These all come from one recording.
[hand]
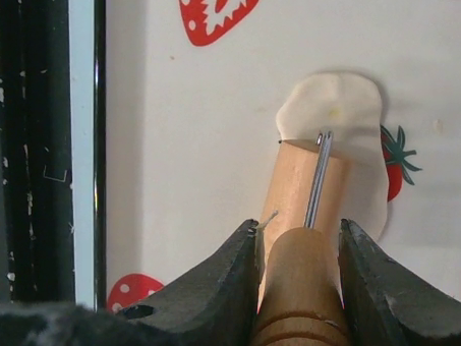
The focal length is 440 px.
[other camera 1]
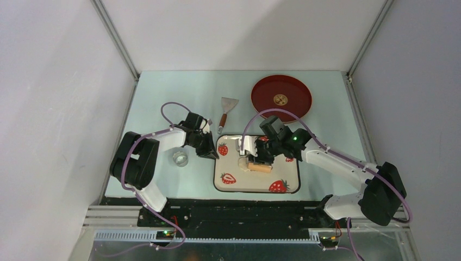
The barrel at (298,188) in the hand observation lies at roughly 8.8in from the camera.
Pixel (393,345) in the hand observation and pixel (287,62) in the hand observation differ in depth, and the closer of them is pixel (393,345) in the hand observation.
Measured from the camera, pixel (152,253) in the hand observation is 10.6in away.
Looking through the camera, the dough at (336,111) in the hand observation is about 9.7in away.
